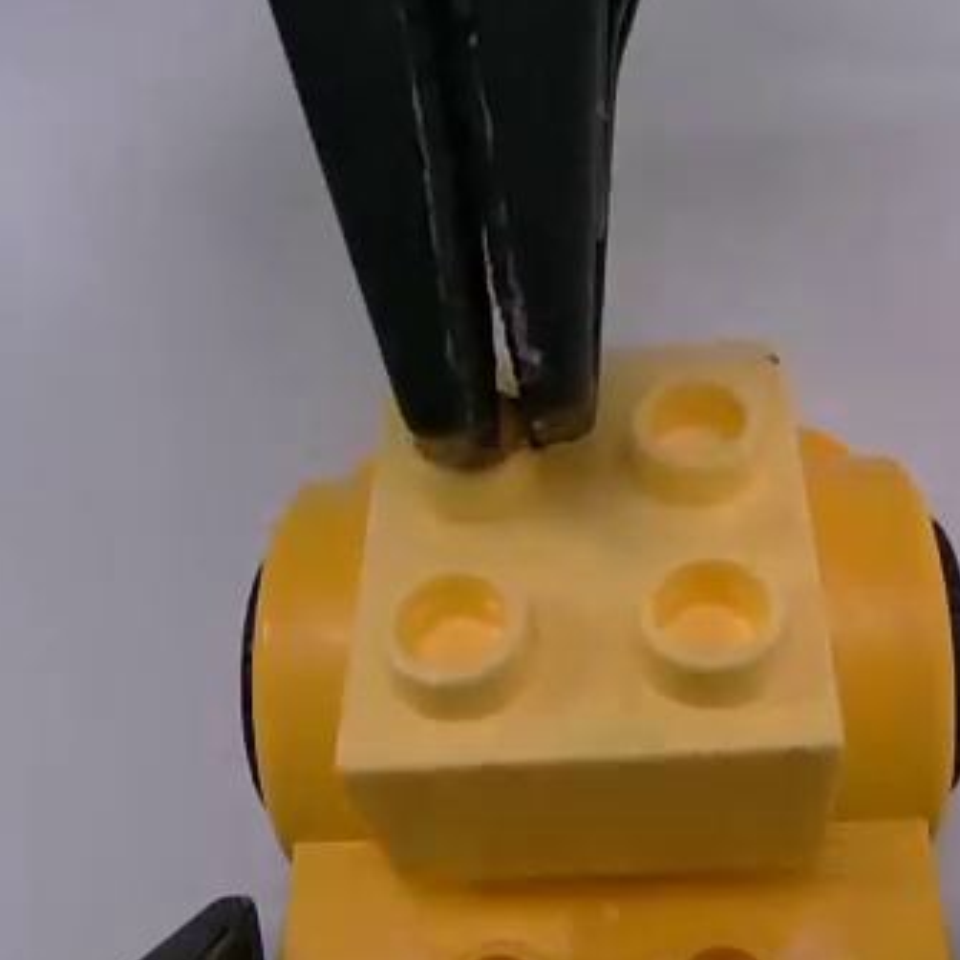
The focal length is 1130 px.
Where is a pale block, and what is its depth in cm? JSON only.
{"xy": [594, 821], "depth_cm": 7.7}
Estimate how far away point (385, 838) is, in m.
0.078
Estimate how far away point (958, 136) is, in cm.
16.7
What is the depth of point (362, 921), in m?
0.085
